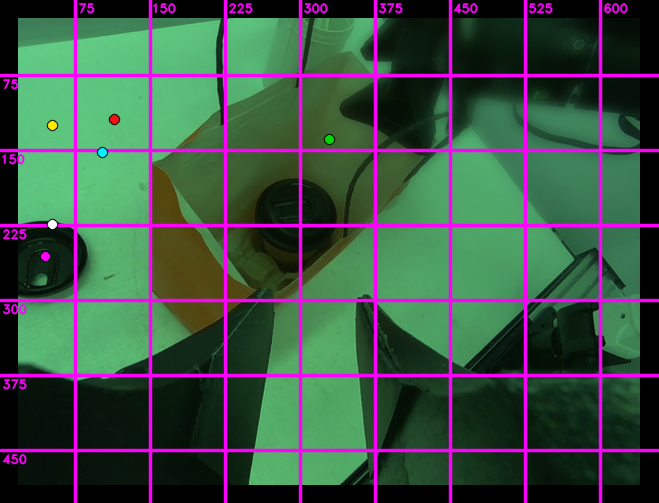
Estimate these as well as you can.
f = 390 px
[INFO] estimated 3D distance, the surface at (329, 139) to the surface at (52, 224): 12.6 inches
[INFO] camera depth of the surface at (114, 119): 20.9 inches
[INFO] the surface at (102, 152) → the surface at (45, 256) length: 6.2 inches
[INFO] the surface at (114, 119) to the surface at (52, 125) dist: 2.9 inches
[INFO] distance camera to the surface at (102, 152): 19.9 inches
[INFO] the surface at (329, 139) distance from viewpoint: 15.9 inches
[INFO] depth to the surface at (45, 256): 16.8 inches
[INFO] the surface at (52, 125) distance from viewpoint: 19.5 inches
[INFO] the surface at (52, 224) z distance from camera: 16.9 inches
